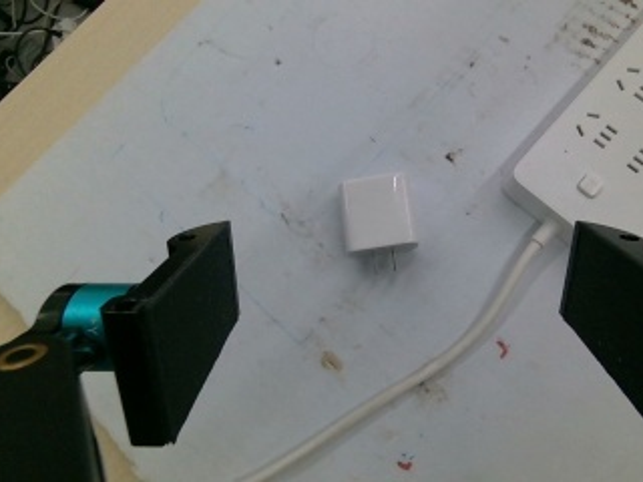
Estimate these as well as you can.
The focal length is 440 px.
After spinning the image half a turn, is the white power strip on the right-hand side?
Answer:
No.
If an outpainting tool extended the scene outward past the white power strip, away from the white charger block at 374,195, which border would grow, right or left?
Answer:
Right.
